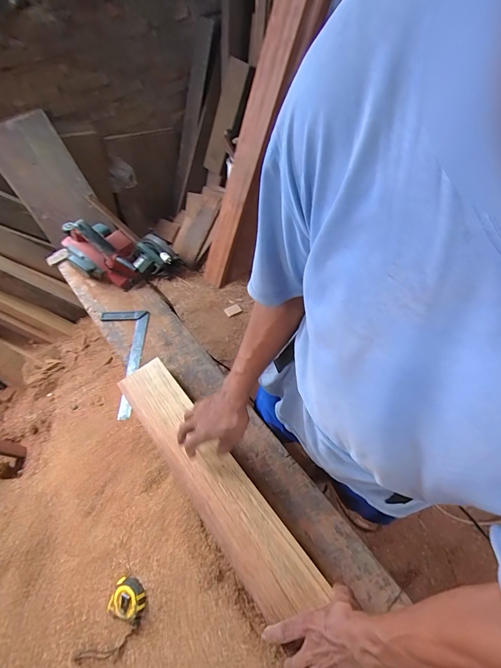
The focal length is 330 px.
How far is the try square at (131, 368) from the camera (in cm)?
83.1
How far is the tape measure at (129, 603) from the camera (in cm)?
63.4
